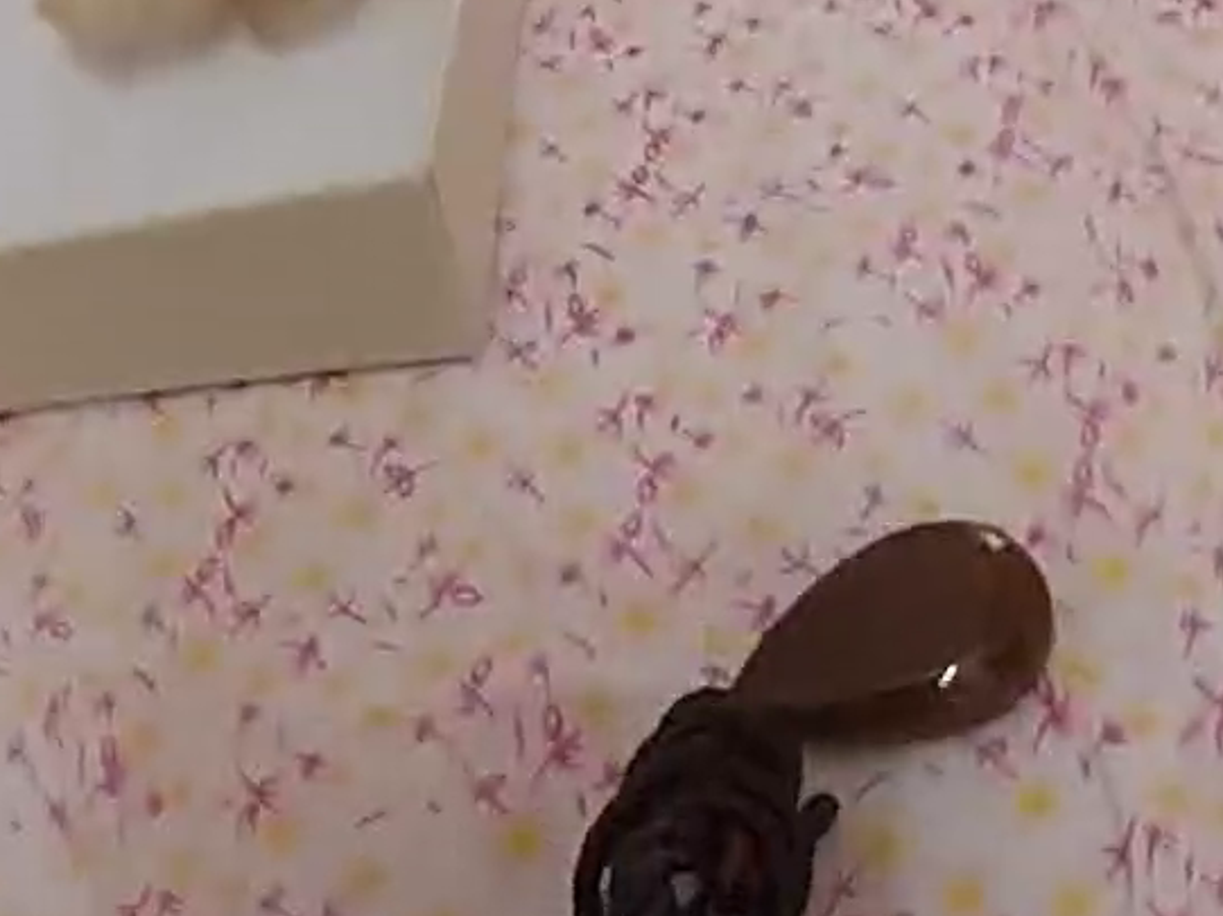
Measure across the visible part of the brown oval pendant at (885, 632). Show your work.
Physical size ≈ 2.3 cm
Edge pixels: (854, 552), (929, 741)
Size in the image = √((929 - 854)² + (741 - 552)²) = 203 px
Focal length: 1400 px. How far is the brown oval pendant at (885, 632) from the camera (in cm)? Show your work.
Depth = focal length × physical size / size in the image = 1400 × 2.3 / 203 = 15.9 cm
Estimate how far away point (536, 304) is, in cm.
19.6
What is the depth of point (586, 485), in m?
0.177
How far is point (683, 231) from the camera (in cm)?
19.9
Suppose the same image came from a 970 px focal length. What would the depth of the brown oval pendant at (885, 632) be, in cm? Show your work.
Depth = focal length × physical size / size in the image = 970 × 2.3 / 203 = 11.0 cm
